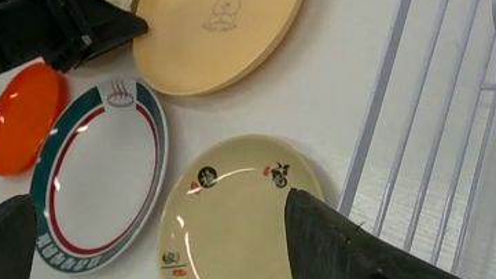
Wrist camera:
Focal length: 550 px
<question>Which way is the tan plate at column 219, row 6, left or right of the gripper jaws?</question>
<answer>Right</answer>
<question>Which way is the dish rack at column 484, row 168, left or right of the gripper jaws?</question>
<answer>Right</answer>
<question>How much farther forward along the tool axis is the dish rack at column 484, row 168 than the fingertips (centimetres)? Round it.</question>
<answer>11 cm</answer>
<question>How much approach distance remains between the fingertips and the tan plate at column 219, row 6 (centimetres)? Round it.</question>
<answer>35 cm</answer>
